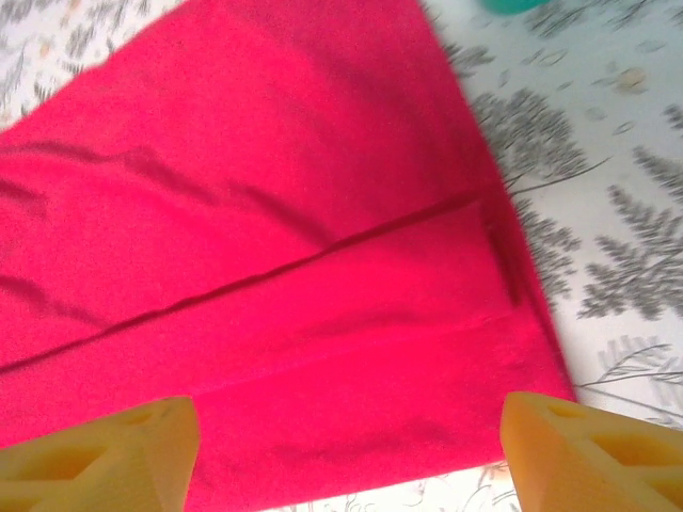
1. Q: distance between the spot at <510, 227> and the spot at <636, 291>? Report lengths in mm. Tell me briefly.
About 53 mm, straight-line.
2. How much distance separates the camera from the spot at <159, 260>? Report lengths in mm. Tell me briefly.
That's 243 mm.
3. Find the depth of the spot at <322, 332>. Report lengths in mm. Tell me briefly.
The spot at <322, 332> sits about 201 mm away.
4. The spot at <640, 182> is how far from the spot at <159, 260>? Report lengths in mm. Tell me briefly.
Close to 242 mm.
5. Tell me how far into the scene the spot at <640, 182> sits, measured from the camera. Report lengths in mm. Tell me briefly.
I'd say 165 mm.
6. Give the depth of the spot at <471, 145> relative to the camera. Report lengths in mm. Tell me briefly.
Close to 190 mm.
